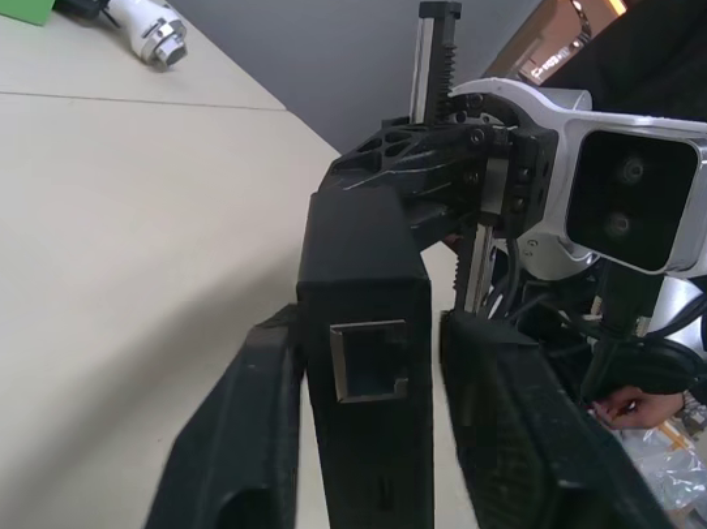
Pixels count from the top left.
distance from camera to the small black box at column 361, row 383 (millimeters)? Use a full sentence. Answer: The camera sees the small black box at column 361, row 383 at a depth of 90 millimeters.
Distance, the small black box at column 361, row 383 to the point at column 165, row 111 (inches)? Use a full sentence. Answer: The straight-line distance between the small black box at column 361, row 383 and the point at column 165, row 111 is 16 inches.
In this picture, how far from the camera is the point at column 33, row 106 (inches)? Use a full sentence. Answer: In this image, the depth of the point at column 33, row 106 is roughly 13 inches.
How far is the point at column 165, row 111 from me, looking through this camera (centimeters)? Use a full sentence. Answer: From the viewpoint of this photo, the point at column 165, row 111 is 44 centimeters away.
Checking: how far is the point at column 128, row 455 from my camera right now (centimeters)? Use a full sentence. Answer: The point at column 128, row 455 has a depth from the camera of 18 centimeters.
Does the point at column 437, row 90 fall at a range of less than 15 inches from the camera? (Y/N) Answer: Y
